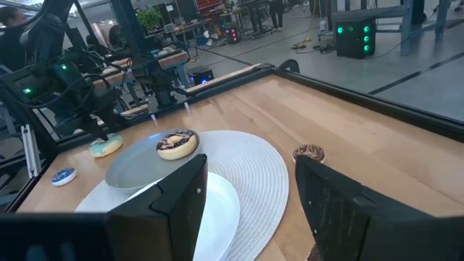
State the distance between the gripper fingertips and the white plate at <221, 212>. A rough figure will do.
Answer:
0.22m
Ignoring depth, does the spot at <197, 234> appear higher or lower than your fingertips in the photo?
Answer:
lower
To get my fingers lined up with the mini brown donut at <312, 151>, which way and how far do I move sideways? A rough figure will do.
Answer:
right by 0.11m
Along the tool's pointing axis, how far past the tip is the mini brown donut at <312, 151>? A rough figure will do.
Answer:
0.23m
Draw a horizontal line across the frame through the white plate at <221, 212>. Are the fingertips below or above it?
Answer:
above
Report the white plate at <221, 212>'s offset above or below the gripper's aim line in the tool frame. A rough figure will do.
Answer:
down by 0.16m
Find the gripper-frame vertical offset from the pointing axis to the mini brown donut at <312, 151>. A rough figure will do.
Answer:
down by 0.10m
